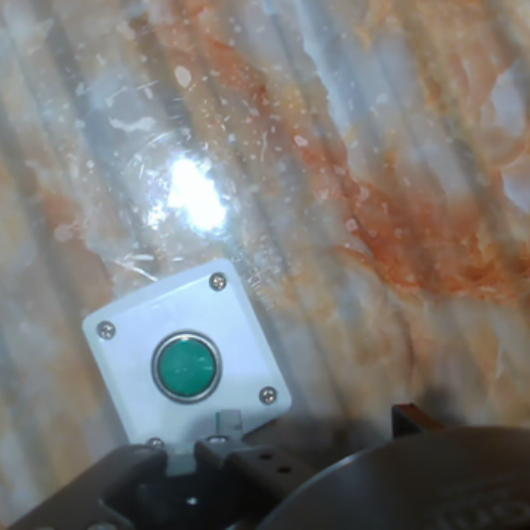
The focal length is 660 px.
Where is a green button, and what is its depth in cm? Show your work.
Pixel: (187, 368)
Edge pixels: (172, 340), (199, 394)
Size in pixels = √((199 − 172)² + (394 − 340)²) = 60 px
Physical size ≈ 2.5 cm
Distance = focal length × physical size ÷ size in pixels = 660 × 2.5 ÷ 60 = 27.5 cm
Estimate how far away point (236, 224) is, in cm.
35.8
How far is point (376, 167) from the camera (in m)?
0.361
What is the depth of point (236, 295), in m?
0.283
